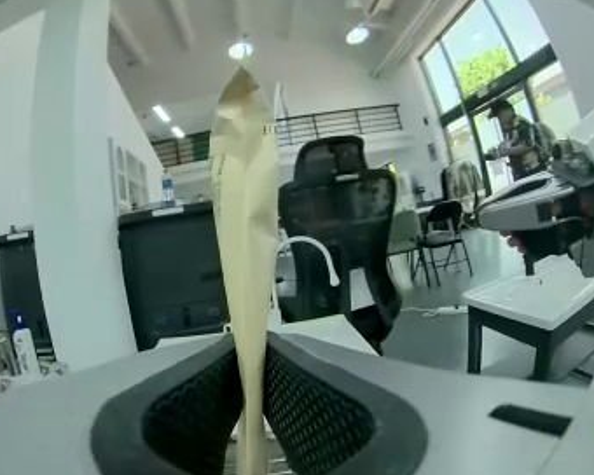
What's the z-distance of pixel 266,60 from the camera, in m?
5.80 m

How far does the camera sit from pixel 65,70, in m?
0.62 m

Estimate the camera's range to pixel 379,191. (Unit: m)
1.07 m

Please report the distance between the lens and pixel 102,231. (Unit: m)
0.81 m

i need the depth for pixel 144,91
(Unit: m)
5.15 m

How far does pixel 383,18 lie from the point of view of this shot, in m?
5.32 m

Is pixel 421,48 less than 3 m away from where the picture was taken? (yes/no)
No

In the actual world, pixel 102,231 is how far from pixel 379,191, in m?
1.10 m

